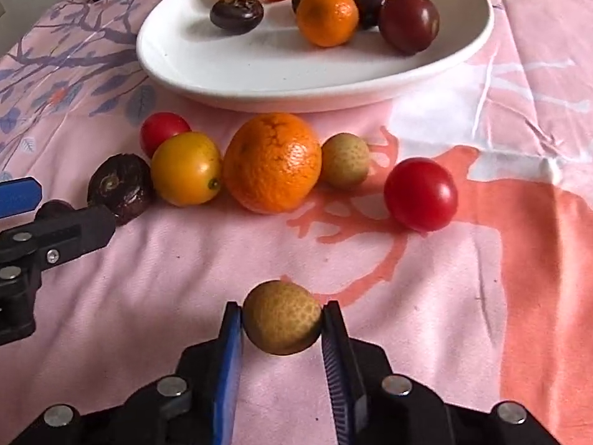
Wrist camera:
required jaw opening for the tan longan at (283, 325) (mm):
24
far object the big orange at (273, 161) vs the tan longan at (283, 325):
big orange
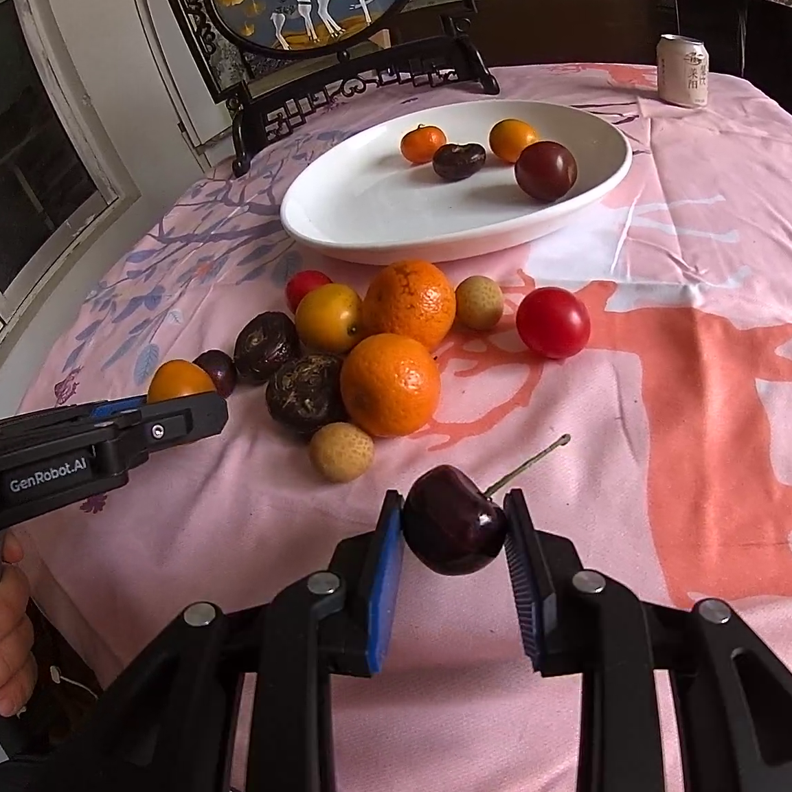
required jaw opening for the dark cherry at (452, 528) (mm):
30
far object the pink cloth at (739, 361) vs the drink can at (682, 71):
drink can
